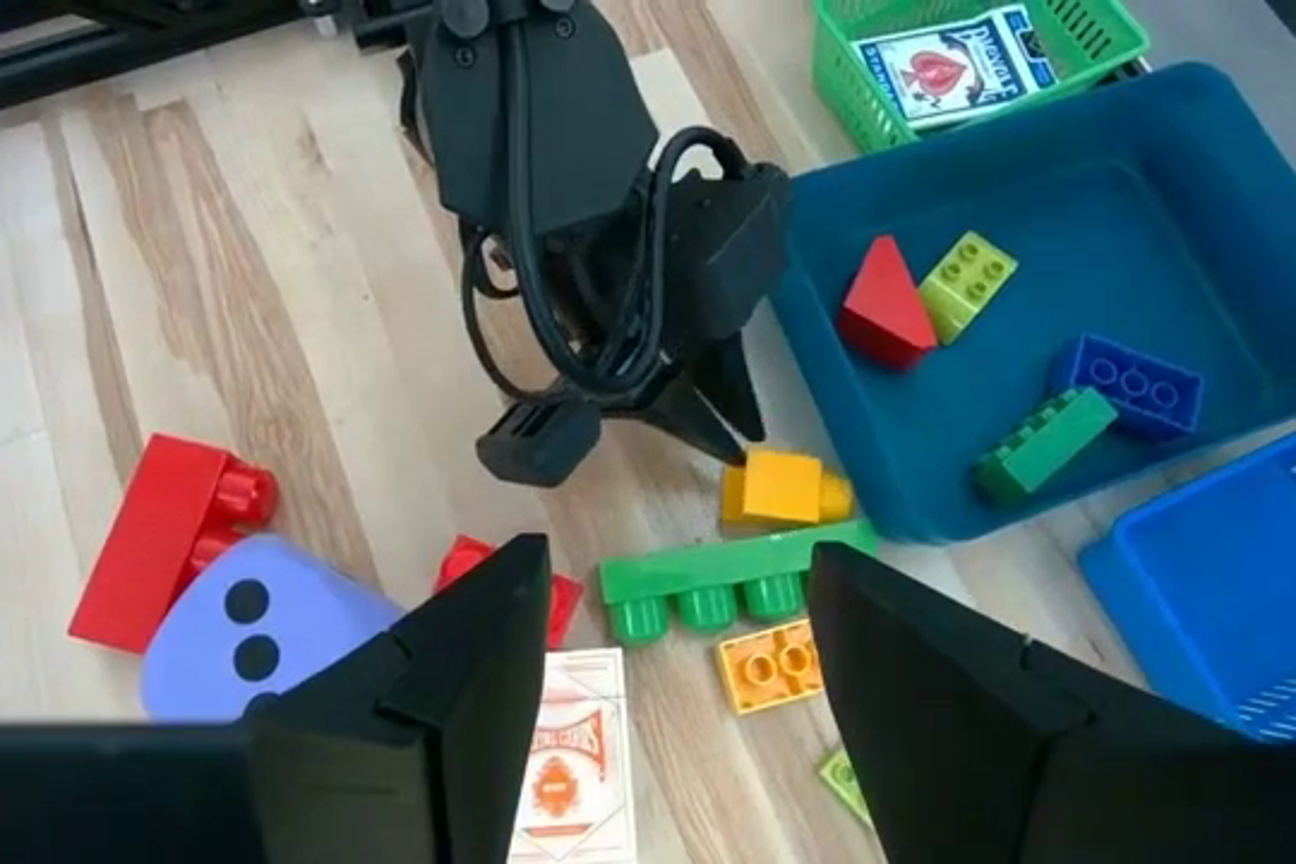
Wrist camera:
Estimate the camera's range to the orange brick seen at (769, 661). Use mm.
349
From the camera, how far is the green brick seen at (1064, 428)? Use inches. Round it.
15
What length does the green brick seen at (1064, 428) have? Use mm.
73
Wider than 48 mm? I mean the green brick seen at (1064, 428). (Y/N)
N
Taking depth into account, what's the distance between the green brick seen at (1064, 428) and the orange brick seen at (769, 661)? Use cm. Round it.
18
